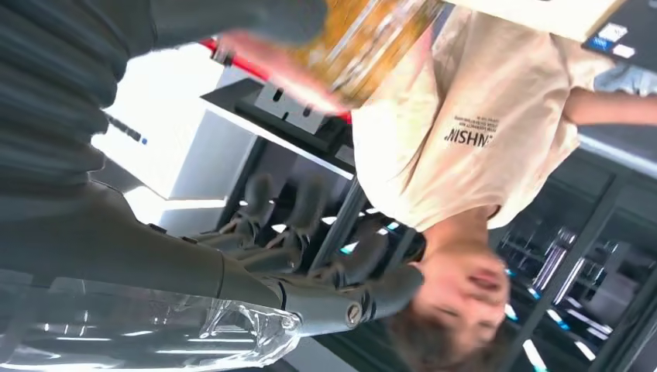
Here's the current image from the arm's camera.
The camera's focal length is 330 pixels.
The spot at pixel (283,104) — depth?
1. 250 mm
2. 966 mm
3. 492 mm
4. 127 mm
2. 966 mm
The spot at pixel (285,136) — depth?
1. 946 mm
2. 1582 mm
1. 946 mm
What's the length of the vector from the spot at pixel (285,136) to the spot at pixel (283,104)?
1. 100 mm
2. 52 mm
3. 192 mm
1. 100 mm
